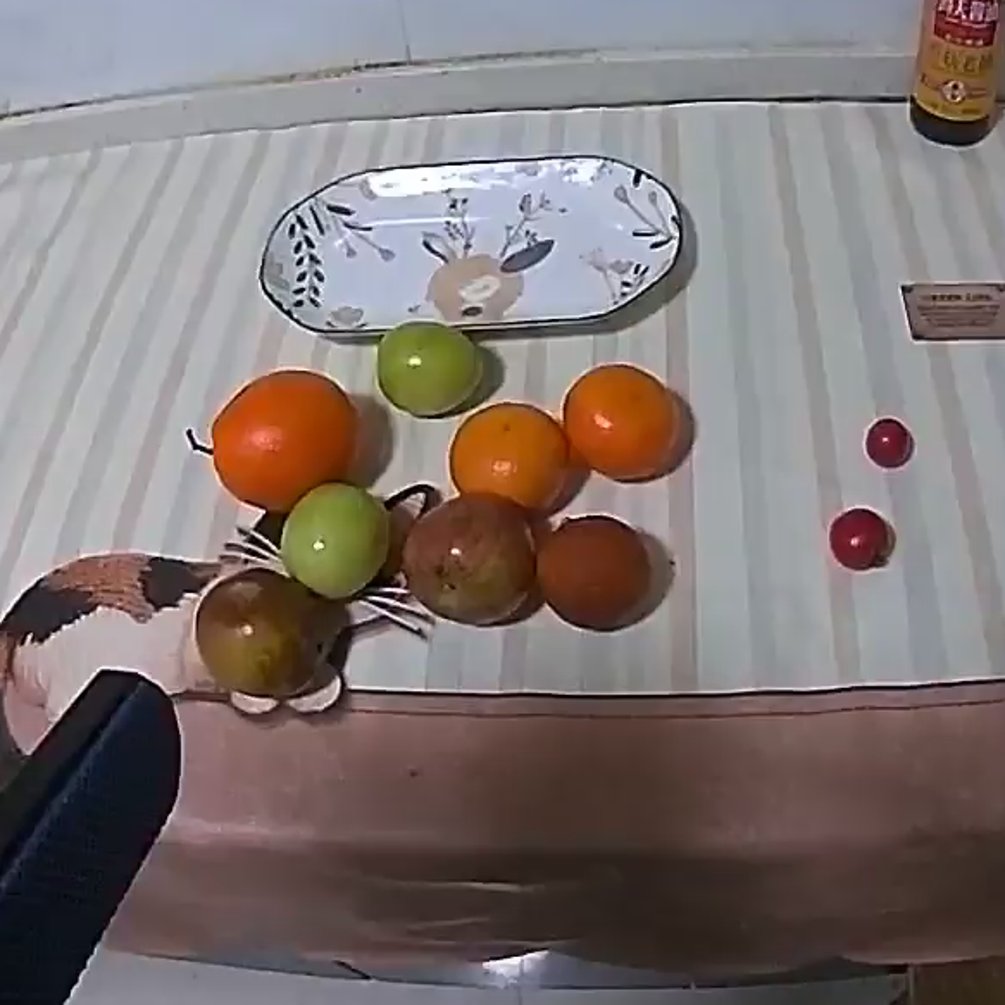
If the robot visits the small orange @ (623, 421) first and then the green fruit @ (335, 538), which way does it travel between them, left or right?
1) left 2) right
1) left
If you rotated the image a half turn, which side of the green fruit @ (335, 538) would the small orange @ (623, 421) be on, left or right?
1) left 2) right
1) left
